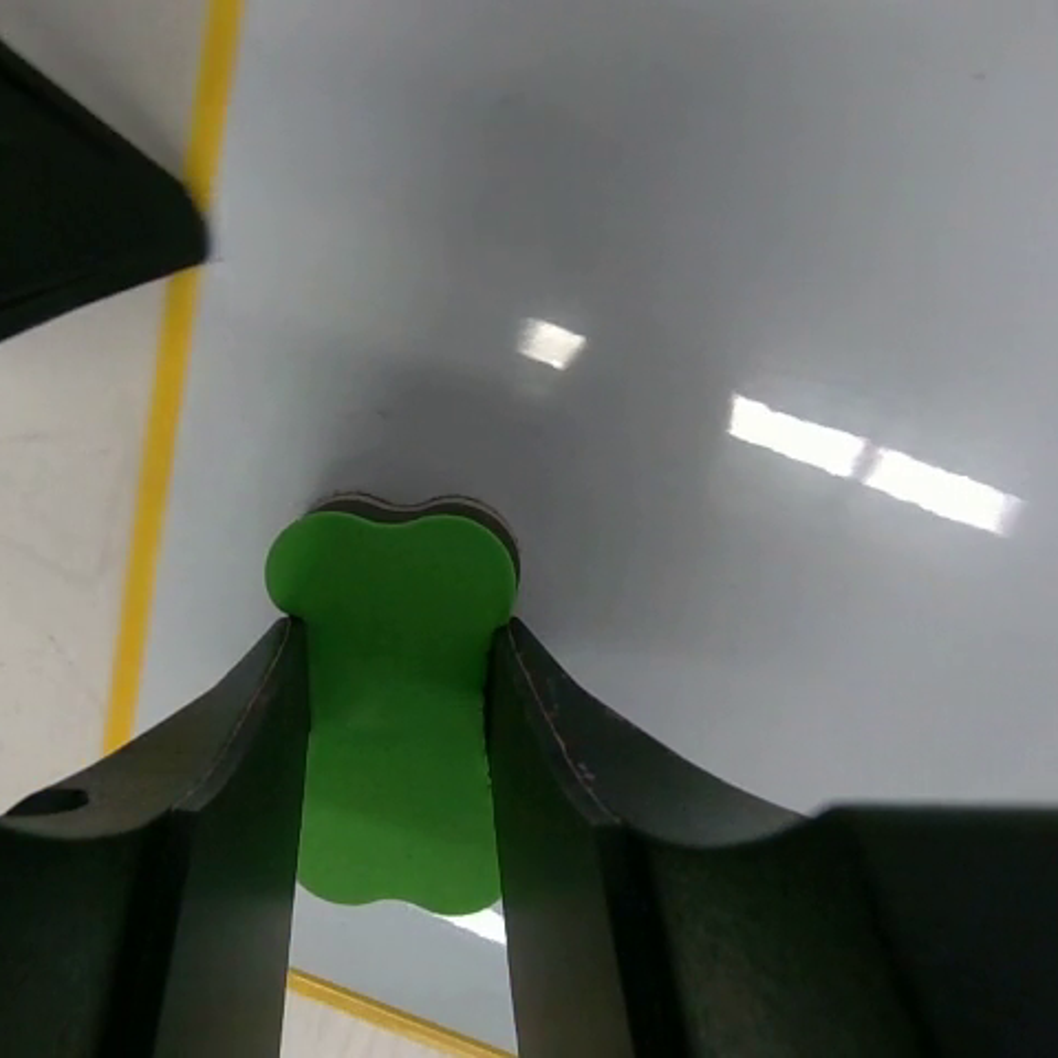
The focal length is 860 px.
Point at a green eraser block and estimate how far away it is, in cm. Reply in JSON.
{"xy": [391, 684], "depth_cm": 15.0}
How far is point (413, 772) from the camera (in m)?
0.151
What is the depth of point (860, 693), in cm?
14.9
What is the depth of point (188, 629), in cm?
17.6
